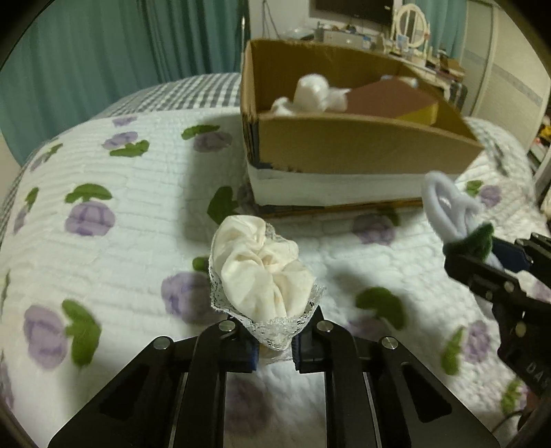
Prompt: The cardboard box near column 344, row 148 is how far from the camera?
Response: Roughly 11.6 cm.

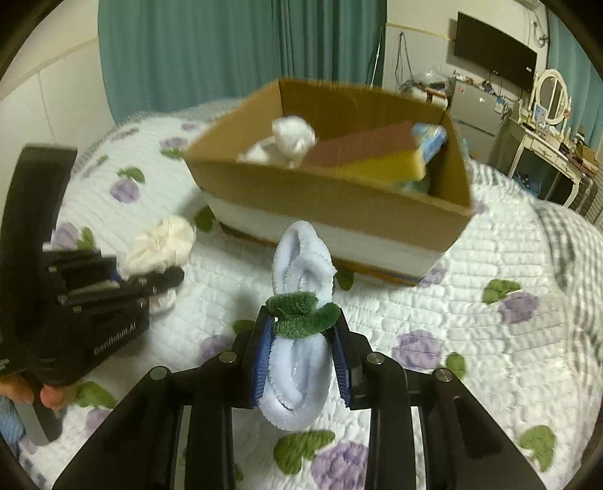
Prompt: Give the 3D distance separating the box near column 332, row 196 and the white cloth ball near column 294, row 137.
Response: Roughly 9.5 cm.

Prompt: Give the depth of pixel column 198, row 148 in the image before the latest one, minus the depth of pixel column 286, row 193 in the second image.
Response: 6.7 cm.

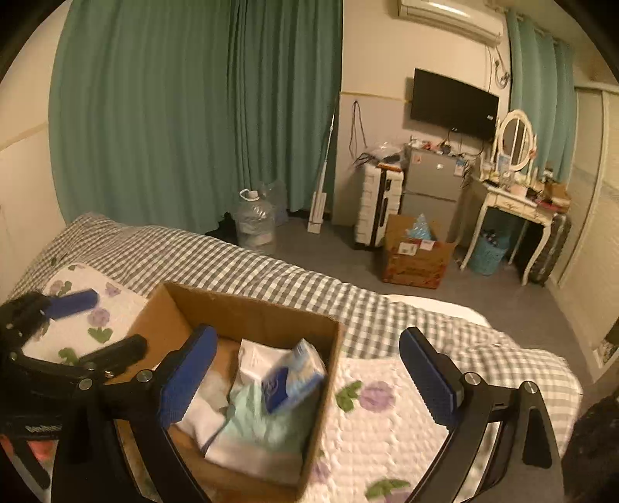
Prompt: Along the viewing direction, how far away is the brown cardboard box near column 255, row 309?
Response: Roughly 25.1 cm.

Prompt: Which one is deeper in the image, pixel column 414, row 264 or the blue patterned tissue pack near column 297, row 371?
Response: Pixel column 414, row 264.

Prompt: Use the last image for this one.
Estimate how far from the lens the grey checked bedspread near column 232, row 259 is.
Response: Roughly 45.6 cm.

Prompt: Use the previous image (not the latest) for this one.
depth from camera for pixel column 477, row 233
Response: Roughly 21.0 cm.

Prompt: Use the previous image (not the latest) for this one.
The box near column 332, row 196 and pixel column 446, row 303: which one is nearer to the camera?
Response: The box near column 332, row 196.

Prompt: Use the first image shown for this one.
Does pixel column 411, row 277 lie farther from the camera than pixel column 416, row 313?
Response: Yep.

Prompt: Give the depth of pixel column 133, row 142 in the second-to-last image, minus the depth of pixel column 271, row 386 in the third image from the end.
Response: 17.3 cm.

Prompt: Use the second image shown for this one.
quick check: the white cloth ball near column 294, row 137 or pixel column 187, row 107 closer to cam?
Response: The white cloth ball near column 294, row 137.

